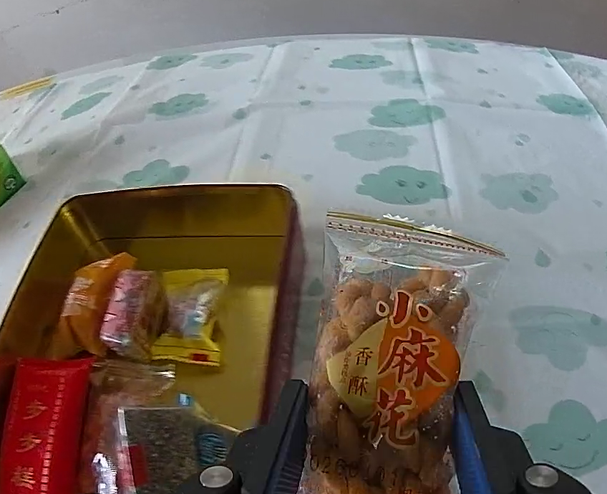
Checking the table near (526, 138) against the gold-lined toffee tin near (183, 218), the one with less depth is the gold-lined toffee tin.
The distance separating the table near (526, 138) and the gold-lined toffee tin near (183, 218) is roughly 29.5 centimetres.
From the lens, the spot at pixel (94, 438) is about 20.1 centimetres away.
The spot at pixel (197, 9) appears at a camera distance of 110.1 centimetres.
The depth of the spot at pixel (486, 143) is 35.0 centimetres.
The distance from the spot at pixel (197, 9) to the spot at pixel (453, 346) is 126.5 centimetres.
